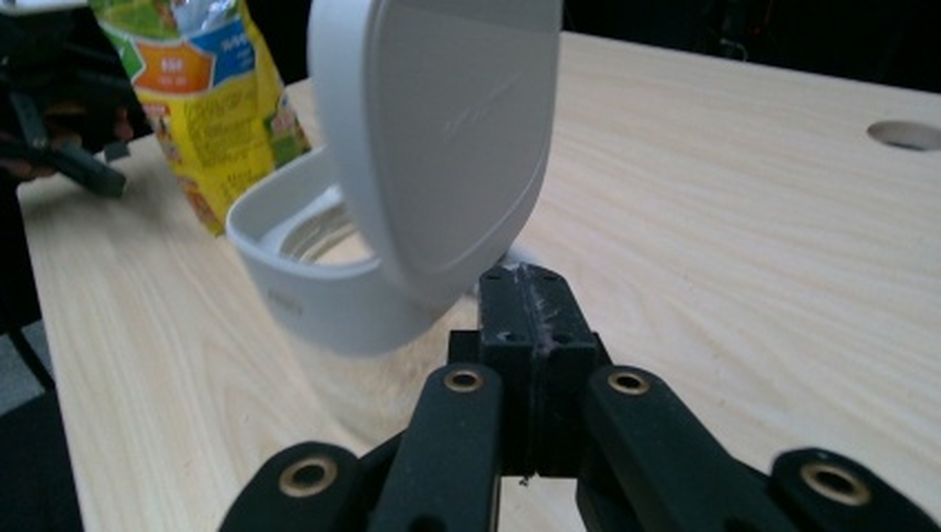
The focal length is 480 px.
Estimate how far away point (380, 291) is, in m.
0.140
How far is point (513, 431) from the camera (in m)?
0.081
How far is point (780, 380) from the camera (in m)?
0.206
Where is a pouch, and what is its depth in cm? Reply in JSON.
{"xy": [191, 91], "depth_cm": 26.8}
